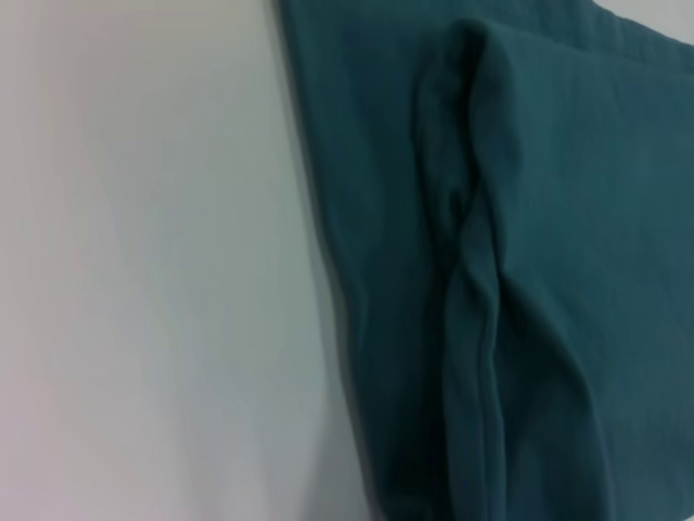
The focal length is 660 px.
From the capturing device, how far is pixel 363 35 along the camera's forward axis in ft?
0.77

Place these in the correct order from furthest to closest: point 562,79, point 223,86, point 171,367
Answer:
point 562,79, point 223,86, point 171,367

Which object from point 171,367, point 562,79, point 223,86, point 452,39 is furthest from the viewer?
point 562,79

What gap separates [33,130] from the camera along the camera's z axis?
16.1cm

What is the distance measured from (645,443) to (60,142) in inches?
8.77

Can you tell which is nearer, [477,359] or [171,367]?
[171,367]

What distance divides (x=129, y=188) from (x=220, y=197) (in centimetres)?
2.6

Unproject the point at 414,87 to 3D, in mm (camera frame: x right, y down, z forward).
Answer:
(27, -65, 242)

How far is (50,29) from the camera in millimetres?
169

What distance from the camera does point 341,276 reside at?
20.6cm

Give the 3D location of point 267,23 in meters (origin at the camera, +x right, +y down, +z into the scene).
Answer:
(-0.023, -0.078, 0.213)

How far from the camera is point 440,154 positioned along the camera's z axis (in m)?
0.23

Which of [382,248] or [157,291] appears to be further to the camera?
[382,248]

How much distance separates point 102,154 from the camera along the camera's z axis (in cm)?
16.9

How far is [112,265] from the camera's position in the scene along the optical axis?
0.16 metres

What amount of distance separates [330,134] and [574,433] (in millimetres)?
124

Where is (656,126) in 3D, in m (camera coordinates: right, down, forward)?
(0.160, -0.070, 0.338)

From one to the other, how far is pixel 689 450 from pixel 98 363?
22.7cm

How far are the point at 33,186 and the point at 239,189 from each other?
0.06 meters

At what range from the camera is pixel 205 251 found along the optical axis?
18.0cm

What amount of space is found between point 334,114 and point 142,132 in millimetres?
66

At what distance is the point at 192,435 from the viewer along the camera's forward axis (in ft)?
0.54

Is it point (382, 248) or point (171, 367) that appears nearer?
point (171, 367)
